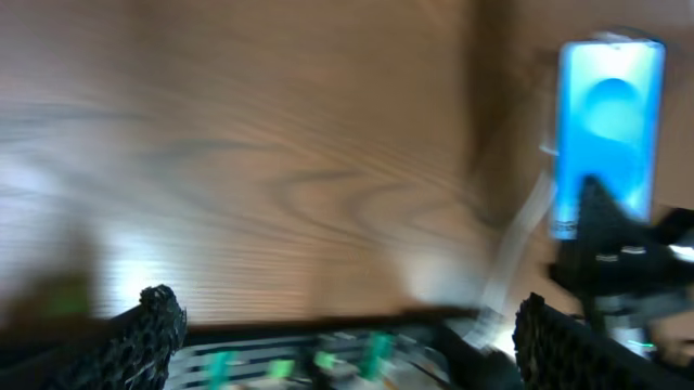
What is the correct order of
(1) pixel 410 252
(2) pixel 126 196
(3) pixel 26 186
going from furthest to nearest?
(1) pixel 410 252
(2) pixel 126 196
(3) pixel 26 186

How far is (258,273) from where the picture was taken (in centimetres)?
37.8

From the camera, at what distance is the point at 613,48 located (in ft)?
0.872

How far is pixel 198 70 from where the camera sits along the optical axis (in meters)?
0.274

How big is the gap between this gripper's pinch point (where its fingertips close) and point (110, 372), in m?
0.054

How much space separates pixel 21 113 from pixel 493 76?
485mm

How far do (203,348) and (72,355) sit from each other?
32.6 cm

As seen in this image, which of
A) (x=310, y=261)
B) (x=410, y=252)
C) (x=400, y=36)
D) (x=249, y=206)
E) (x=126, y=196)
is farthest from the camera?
(x=410, y=252)

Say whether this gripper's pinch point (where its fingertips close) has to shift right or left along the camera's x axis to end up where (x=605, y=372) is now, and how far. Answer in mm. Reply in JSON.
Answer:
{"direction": "right", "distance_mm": 49}

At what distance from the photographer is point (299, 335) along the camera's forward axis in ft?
1.409

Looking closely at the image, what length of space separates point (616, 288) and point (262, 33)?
1.131ft

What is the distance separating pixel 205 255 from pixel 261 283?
7.5 centimetres

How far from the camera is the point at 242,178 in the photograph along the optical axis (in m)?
0.328

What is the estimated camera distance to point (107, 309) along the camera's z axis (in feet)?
1.000

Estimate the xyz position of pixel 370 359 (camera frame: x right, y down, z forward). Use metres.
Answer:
(0.029, 0.236, 0.506)

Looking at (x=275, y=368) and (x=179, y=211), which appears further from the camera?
(x=275, y=368)

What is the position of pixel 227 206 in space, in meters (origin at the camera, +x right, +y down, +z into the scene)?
(-0.115, 0.010, 0.330)

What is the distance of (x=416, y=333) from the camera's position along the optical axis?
0.555 meters

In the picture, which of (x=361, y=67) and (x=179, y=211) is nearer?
(x=179, y=211)

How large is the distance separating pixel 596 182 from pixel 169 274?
377mm

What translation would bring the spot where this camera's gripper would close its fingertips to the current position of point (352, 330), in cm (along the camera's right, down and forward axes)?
(0.4, 15.3, 38.9)

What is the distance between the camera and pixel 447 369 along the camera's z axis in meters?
0.502

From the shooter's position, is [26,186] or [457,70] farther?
[457,70]

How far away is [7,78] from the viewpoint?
0.714ft

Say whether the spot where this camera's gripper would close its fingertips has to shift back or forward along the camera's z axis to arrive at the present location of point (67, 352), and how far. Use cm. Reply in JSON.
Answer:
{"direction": "back", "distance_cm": 3.1}

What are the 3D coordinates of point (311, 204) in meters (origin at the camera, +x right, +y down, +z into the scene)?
(-0.042, 0.009, 0.382)

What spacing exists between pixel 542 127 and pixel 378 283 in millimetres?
378
